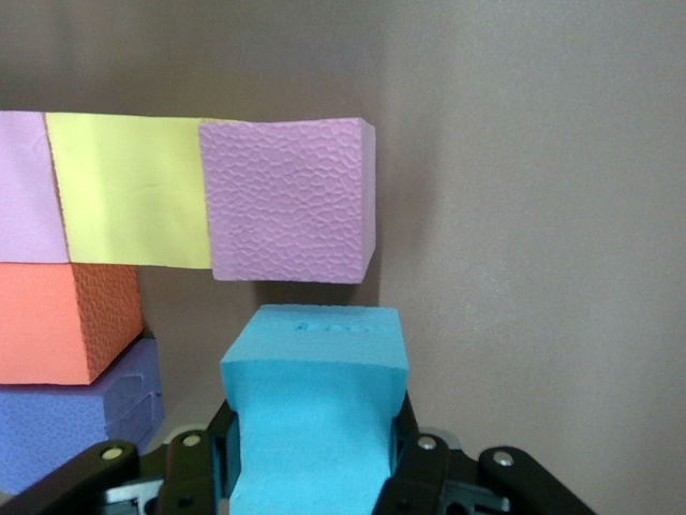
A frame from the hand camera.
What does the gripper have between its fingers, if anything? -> A light blue block
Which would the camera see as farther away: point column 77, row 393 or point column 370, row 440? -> The more distant is point column 77, row 393.
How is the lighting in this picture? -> The lighting is soft and fairly even, with gentle shadows beside some of the objects.
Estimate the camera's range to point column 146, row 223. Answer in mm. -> Approximately 163 mm.
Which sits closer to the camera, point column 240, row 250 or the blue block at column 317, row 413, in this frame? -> the blue block at column 317, row 413
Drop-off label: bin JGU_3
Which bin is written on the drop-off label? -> Bin JGU_3
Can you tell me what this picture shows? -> Several colourful, textured blocks are on a plain grey-brown surface, with a black gripper at the bottom edge.
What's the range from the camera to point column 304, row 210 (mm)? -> I'd estimate 150 mm.
